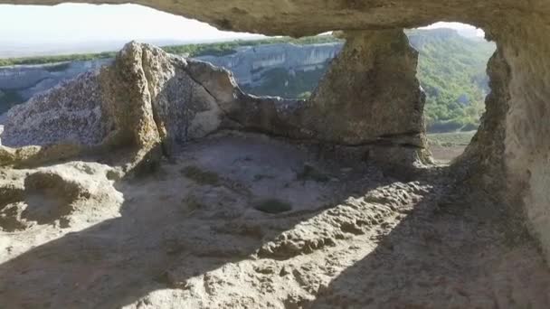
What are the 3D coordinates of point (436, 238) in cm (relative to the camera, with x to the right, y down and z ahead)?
(113, 59, 381)

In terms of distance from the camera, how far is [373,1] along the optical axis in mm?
3049

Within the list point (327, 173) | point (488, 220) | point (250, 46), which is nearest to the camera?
point (488, 220)

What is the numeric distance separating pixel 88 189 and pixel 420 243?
242 cm

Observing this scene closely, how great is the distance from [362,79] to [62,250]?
3.23 meters

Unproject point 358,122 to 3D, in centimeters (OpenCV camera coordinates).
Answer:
(82, -32, 532)

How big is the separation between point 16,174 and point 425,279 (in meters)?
3.06

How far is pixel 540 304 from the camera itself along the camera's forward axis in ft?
9.80

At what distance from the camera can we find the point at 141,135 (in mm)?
4809

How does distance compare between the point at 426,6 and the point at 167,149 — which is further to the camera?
the point at 167,149

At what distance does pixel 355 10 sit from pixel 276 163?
2057 millimetres

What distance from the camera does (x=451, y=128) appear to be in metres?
18.3

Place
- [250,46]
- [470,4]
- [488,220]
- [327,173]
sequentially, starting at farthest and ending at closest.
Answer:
[250,46] → [327,173] → [488,220] → [470,4]

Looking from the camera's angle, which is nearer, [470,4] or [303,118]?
[470,4]

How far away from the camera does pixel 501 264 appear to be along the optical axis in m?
3.41

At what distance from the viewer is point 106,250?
11.2 feet

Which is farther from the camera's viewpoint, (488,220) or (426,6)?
(488,220)

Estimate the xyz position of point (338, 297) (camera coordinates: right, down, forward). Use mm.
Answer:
(364, 817, 3094)

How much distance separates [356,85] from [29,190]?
3.10m

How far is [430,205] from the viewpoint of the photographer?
4.24 meters

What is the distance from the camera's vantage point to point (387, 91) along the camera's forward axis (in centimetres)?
527

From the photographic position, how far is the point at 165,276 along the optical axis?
3141 millimetres

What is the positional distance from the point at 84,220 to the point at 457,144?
38.5 feet
